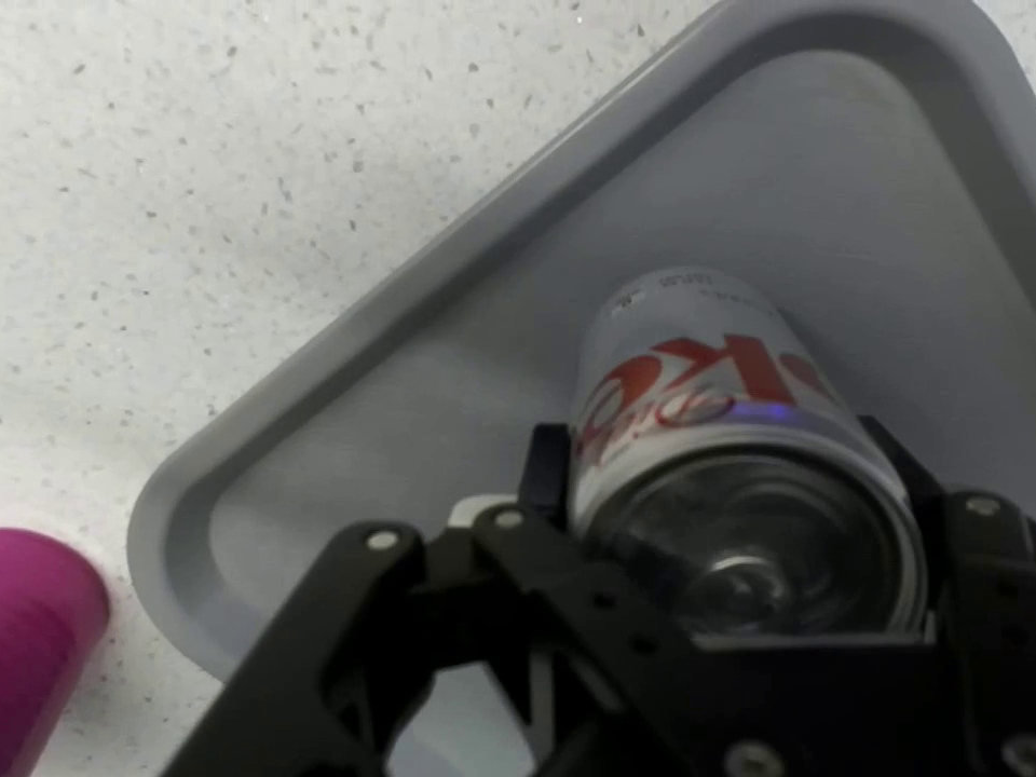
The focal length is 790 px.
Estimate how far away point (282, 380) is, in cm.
24.6
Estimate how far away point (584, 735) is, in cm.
8.5
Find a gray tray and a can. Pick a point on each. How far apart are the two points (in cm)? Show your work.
Gray tray: pixel (817, 154), depth ~ 23.1 cm
Can: pixel (740, 500), depth ~ 12.8 cm
Difference in the image plane ~ 9.8 cm
Depth difference = 23.1 - 12.8 = 10.3 cm
Straight-line distance = sqrt(difference in the image plane**2 + depth difference**2) = sqrt(9.8**2 + 10.3**2) = 14.2 cm
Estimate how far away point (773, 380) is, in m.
0.141
